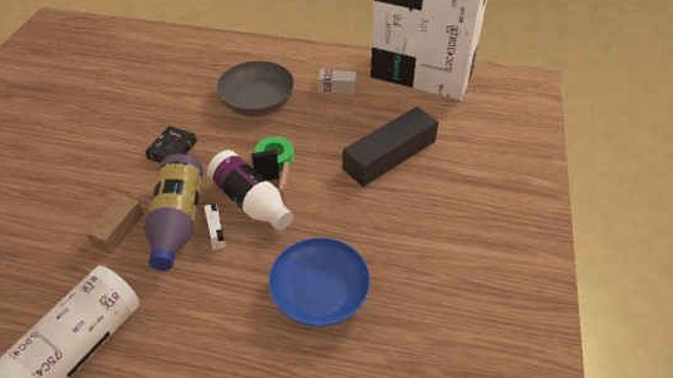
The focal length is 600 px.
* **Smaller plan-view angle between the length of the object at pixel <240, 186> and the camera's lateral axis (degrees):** 46
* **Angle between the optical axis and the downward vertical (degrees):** 42
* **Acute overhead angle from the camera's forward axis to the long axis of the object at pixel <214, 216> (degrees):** 17
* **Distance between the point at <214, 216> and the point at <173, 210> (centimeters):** 5.9
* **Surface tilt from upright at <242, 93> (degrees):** 90
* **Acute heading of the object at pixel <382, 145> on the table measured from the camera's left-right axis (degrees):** 39
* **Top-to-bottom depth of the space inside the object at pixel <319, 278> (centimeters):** 3.0
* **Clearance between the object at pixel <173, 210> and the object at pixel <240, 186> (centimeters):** 0.6
